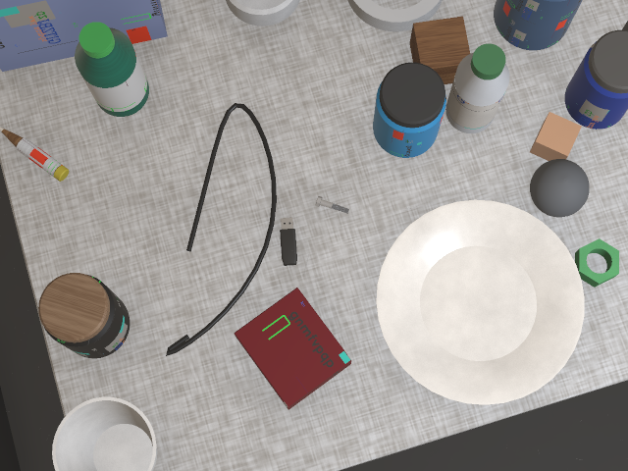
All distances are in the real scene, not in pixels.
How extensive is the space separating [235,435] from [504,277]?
0.30 metres

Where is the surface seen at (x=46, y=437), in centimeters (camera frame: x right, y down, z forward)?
(-41.3, 31.1, 174.0)

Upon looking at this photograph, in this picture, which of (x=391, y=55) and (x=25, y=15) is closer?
(x=25, y=15)

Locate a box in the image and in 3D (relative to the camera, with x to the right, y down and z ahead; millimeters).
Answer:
[292,348], at (-20, 106, 1059)

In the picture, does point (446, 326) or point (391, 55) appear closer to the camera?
point (446, 326)

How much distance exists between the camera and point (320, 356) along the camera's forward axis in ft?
3.47

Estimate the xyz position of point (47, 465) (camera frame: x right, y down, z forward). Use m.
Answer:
(-0.409, 0.353, 1.730)

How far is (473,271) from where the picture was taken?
110.1cm

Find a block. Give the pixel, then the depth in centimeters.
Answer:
(440, 45), 110.7 centimeters

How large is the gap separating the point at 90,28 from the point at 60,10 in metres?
0.06

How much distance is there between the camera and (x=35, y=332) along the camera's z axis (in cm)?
177.8

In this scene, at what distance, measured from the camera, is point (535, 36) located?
111.8cm

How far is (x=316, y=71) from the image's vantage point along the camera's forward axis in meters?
1.16

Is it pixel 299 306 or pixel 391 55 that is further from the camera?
pixel 391 55

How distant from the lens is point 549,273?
1.09 m

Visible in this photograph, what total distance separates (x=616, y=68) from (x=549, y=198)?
135 mm

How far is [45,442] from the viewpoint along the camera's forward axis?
1.74m

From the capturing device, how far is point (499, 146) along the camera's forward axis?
1134 millimetres

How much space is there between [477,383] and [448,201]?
183mm
